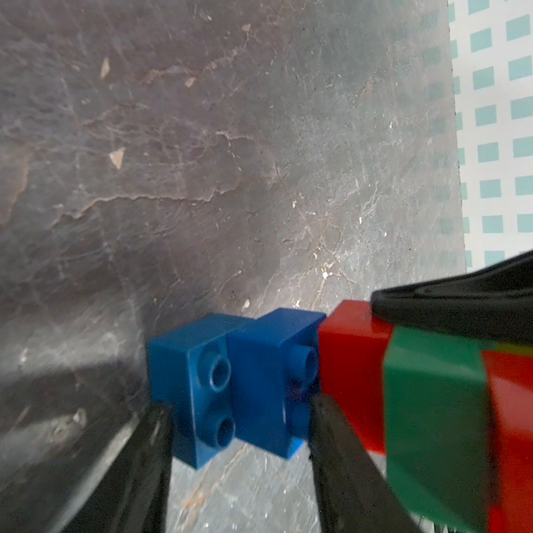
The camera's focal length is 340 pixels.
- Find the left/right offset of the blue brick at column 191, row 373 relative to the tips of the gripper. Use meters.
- About 0.013 m to the left.
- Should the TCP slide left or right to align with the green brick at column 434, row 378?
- Right, no doubt.
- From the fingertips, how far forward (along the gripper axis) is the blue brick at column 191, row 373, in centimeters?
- Around 0.6 cm to go.
